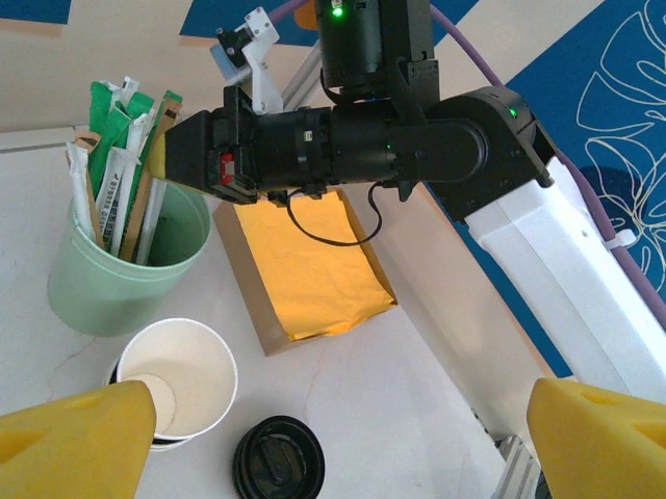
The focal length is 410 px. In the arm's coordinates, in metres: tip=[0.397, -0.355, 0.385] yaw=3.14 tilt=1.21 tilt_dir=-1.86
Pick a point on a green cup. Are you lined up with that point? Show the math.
Green cup: pixel (116, 296)
Where the gripper would land if it went straight down: below the picture
Error right in the picture ~ -0.036 m
Error up in the picture ~ 0.145 m
Picture right, in the arm's axes = (cos(yaw), sin(yaw)) = (cos(3.14), sin(3.14)) = (-1.000, 0.002)
Picture up, in the arm's axes = (-sin(yaw), cos(yaw)) = (-0.002, -1.000)
Move = error right * picture right + error up * picture up = -0.036 * (-1.000, 0.002) + 0.145 * (-0.002, -1.000) = (0.036, -0.145) m
Goal = tip + move = (0.397, -0.355) + (0.036, -0.145) = (0.433, -0.500) m
Distance to move = sqrt(0.036**2 + (-0.145)**2) = 0.149 m
Lined up (within 0.02 m)? 0.149 >= 0.02, so no
